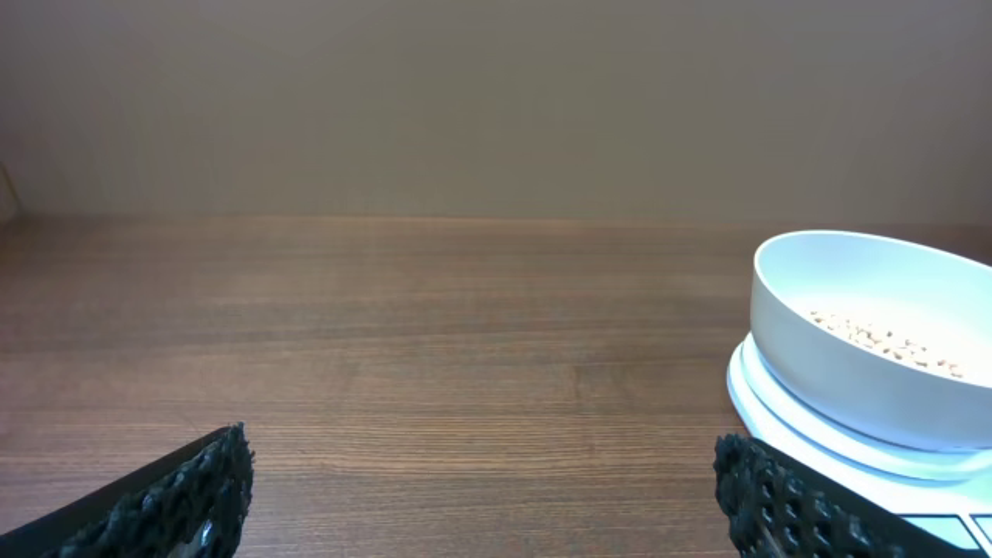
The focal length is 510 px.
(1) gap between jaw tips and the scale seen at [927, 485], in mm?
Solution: 297 millimeters.
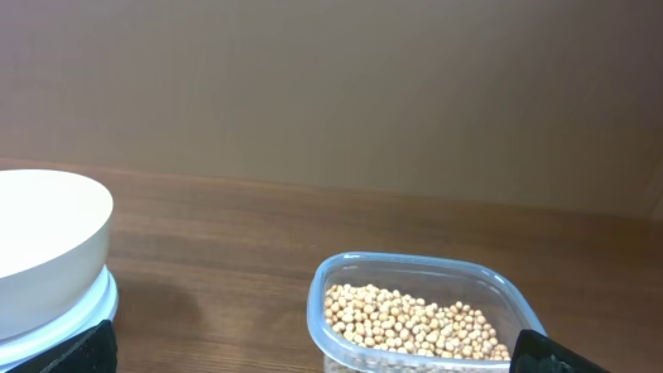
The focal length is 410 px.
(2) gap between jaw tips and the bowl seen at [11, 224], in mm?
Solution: 375 millimeters.
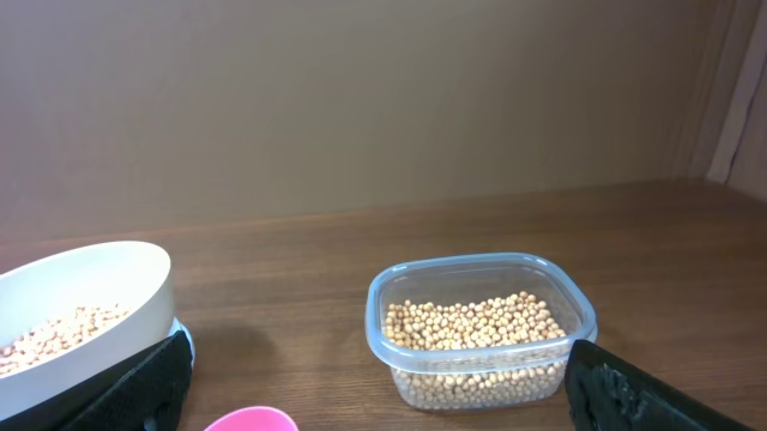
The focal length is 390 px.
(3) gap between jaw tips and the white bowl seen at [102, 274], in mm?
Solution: 379 millimeters.
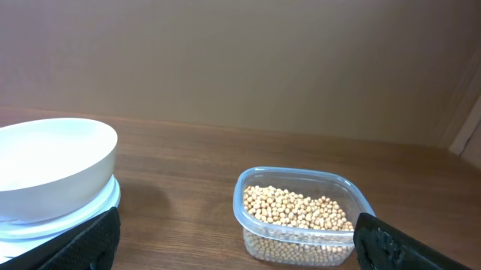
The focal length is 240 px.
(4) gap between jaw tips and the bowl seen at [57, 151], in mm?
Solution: 375 millimeters.
